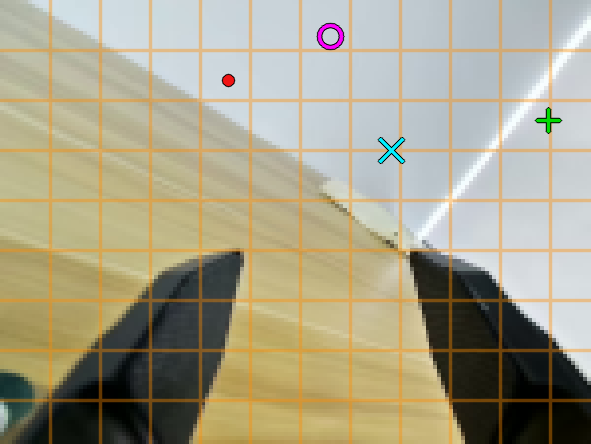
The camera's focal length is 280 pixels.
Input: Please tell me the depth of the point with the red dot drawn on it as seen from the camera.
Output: ~56.9 cm
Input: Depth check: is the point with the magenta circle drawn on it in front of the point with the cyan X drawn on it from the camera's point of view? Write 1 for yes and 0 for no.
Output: 1
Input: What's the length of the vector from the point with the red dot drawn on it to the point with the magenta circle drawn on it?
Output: ~22.2 cm
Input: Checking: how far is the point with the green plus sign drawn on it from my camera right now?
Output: ~70.0 cm
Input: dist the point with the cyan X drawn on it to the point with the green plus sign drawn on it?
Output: ~39.8 cm
